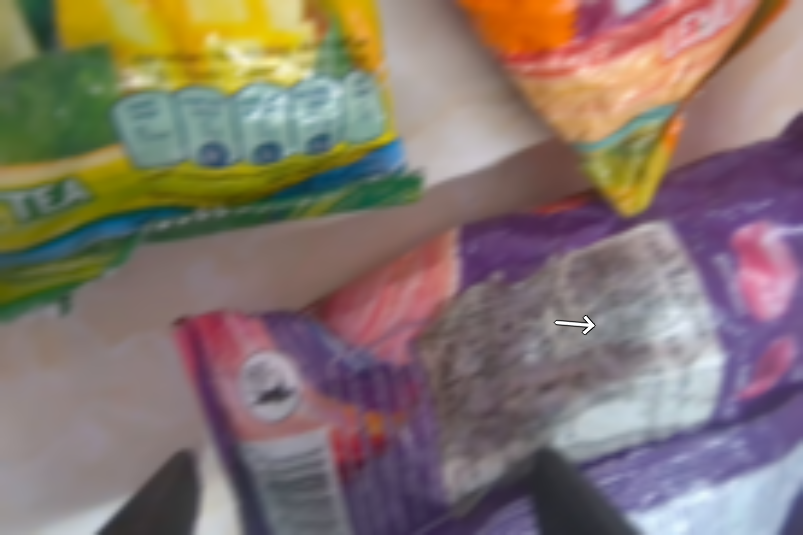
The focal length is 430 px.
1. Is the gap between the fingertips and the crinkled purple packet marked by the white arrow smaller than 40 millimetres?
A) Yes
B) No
B
